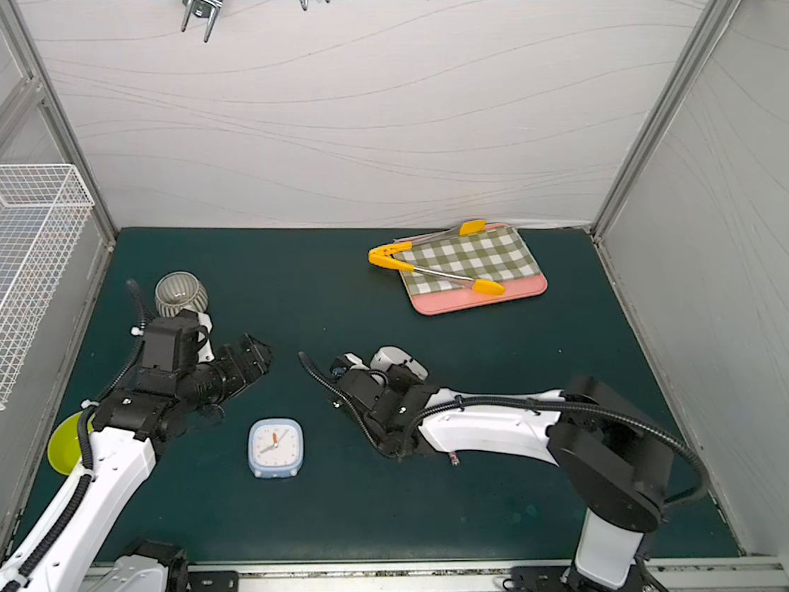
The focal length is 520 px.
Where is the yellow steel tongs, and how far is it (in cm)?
(380, 255), 115.6 cm
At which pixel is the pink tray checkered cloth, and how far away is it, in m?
(451, 271), 1.154 m
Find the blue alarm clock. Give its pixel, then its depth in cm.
(276, 445), 86.6 cm
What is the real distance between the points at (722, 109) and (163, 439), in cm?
104.2
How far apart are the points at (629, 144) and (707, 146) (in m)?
0.183
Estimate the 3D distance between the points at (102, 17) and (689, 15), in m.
1.019
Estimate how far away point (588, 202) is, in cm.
122.5
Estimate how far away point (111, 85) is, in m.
0.988
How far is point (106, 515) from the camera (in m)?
0.482
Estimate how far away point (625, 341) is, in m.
1.065
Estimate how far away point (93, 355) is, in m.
1.014
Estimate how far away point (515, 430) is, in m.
0.533
